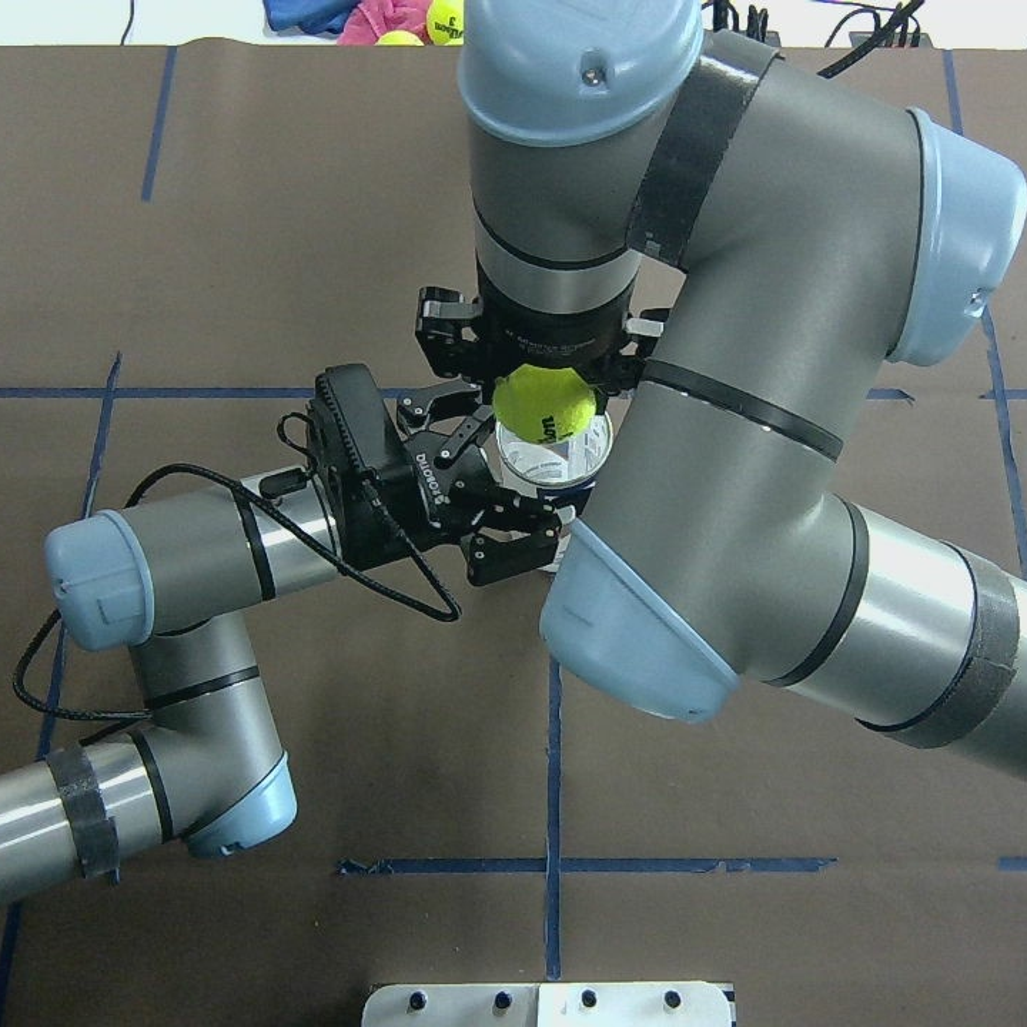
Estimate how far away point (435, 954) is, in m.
0.735
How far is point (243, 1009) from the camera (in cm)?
71.6
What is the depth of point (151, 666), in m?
0.643
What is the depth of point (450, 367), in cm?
55.5
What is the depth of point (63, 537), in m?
0.547
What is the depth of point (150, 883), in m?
0.749
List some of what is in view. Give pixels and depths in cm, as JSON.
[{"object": "blue cloth", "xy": [323, 17], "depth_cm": 117.3}, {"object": "pink cloth", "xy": [370, 20], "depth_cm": 115.5}]
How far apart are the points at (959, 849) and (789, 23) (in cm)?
95.0
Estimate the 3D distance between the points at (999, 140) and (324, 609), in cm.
79.4
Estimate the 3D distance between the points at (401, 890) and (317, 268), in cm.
56.0
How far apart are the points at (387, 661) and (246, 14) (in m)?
0.847
